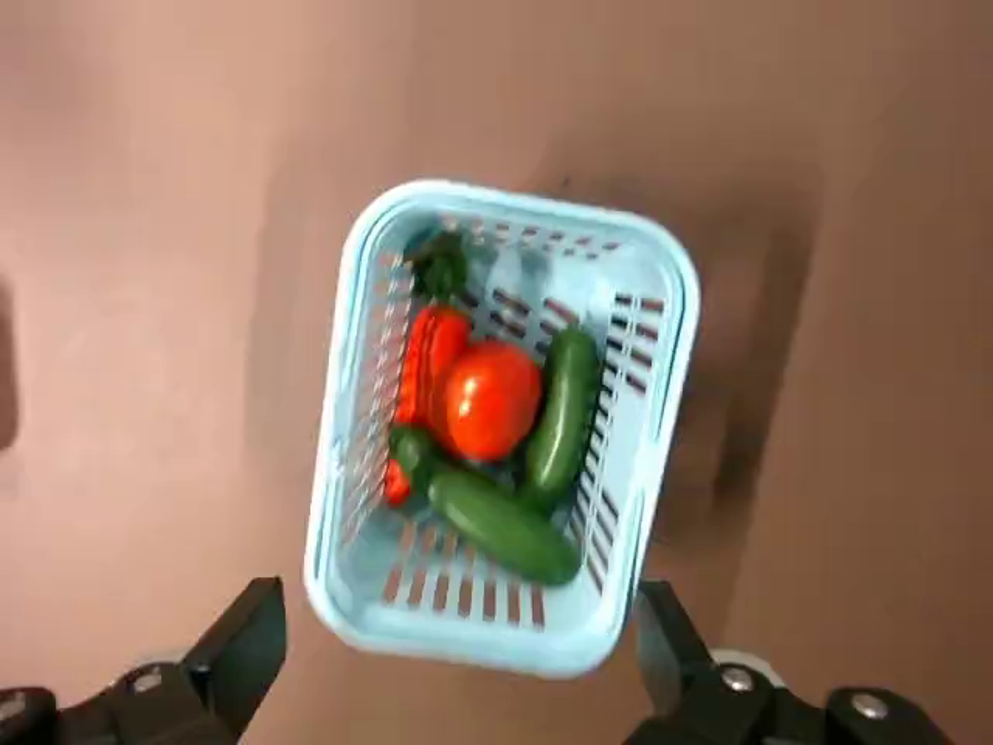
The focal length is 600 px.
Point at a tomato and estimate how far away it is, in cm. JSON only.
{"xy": [492, 399], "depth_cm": 42.3}
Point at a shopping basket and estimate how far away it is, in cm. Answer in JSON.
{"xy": [362, 334], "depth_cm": 34.5}
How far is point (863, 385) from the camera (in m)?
0.50
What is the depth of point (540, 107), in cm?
45.7
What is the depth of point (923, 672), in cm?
54.3
